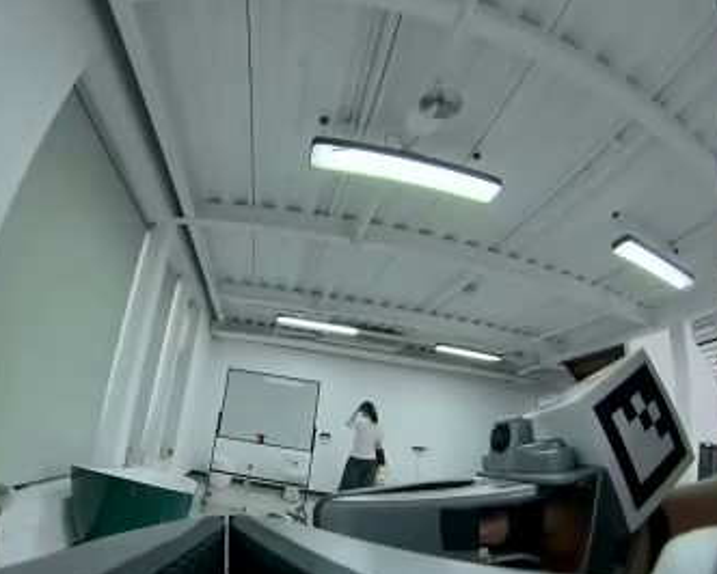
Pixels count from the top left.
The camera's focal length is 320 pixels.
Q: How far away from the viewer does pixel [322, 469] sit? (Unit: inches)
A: 157 inches
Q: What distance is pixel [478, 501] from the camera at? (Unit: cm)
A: 13 centimeters
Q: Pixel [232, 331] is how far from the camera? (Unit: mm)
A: 4087 millimeters
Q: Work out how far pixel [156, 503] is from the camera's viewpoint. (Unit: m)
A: 1.14 meters
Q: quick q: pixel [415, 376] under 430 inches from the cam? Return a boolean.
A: true
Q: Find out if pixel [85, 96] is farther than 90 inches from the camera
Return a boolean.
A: false
